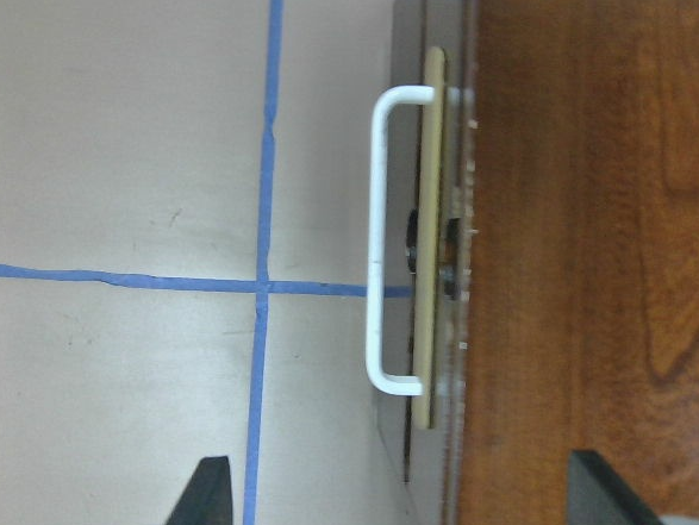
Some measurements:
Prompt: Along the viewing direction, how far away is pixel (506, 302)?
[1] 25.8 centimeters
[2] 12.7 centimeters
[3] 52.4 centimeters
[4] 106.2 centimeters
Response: 1

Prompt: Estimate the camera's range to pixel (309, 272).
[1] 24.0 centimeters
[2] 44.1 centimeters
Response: 2

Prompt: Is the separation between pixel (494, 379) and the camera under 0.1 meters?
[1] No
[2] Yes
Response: 1

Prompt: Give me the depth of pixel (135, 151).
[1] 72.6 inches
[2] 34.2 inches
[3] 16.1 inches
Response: 3

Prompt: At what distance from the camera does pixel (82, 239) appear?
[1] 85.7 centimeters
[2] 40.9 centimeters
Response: 2

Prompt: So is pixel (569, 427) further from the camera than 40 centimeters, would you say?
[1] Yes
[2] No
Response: 2

